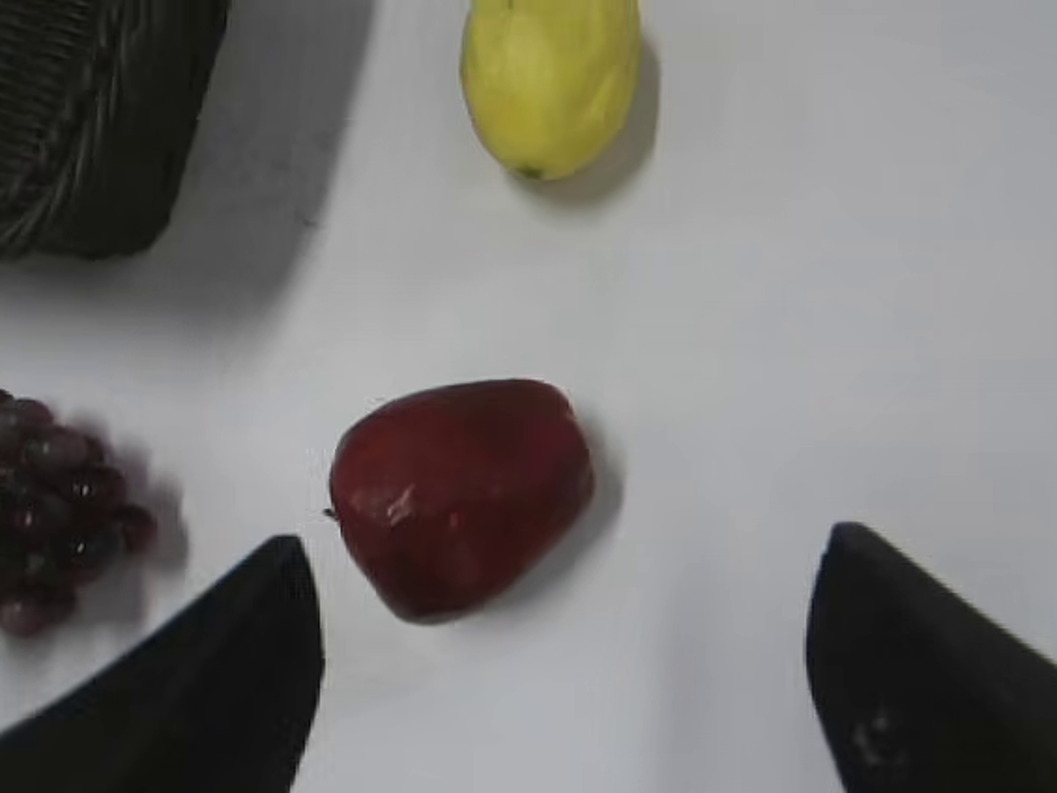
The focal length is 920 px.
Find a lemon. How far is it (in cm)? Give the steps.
Location: (550, 77)
Edges: (463, 89), (637, 89)
Size in the image = 637 - 463 = 174 px
Real size ≈ 5.8 cm
Depth = focal length × real size / size in the image = 920 × 5.8 / 174 = 30.7 cm
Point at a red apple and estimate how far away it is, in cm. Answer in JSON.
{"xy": [459, 494], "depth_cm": 25.8}
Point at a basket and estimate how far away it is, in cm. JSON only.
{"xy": [81, 131], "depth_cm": 27.6}
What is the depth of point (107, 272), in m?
0.35
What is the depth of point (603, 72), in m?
0.29
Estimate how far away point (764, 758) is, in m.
0.31
